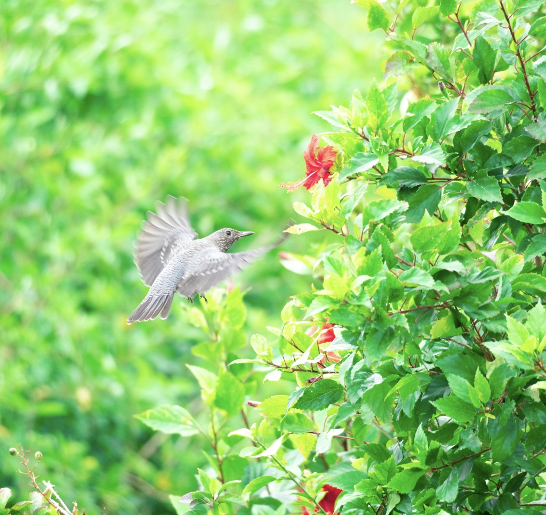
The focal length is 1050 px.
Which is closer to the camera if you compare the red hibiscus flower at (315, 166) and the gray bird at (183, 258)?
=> the red hibiscus flower
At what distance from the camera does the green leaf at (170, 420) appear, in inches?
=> 47.7 in
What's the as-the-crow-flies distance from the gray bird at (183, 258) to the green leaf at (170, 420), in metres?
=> 0.228 m
